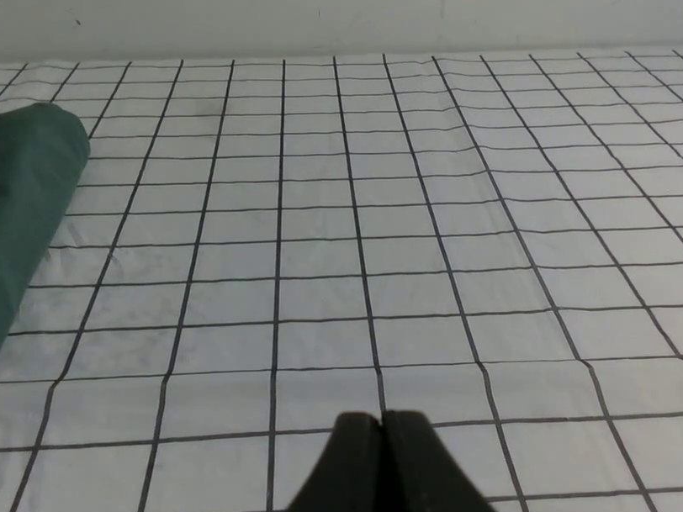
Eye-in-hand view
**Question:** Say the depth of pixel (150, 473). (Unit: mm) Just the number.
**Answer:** 306

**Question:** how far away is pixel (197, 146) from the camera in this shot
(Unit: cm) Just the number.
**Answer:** 58.3

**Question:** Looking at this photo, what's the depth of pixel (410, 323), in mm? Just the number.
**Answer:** 395

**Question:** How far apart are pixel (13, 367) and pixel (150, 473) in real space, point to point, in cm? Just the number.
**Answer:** 10.4

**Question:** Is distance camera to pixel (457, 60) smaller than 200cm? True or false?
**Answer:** True.

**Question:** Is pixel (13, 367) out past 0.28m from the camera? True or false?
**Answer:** True.

